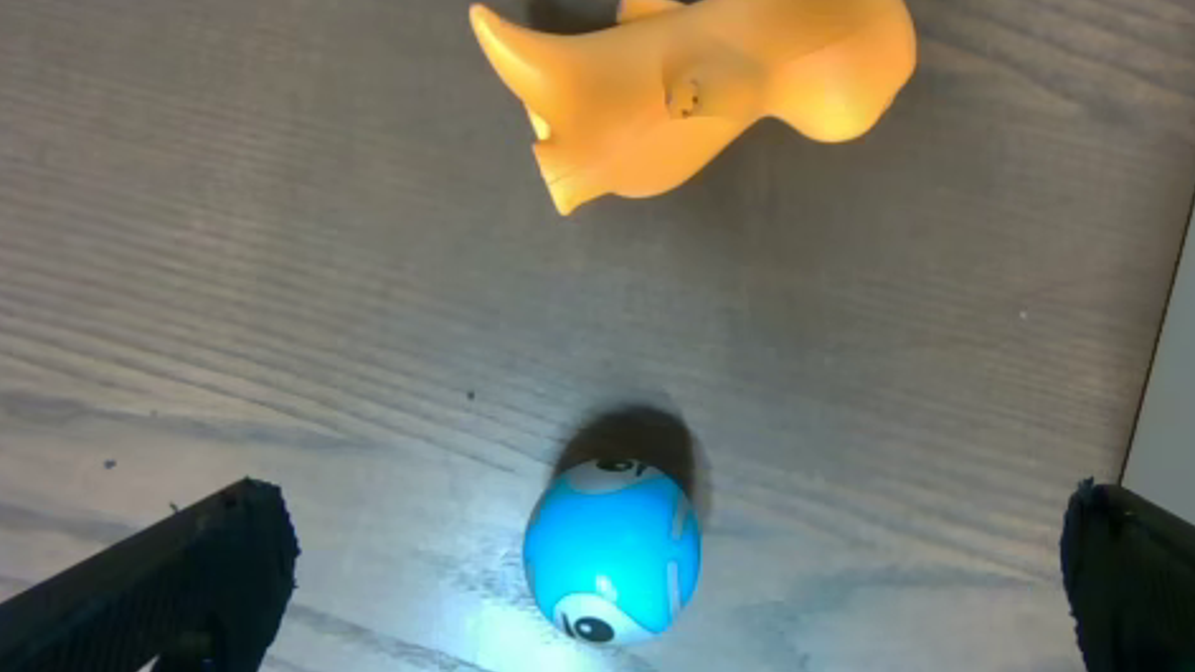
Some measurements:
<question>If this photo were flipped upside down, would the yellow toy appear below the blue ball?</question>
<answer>yes</answer>
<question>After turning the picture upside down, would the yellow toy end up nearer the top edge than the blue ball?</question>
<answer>no</answer>
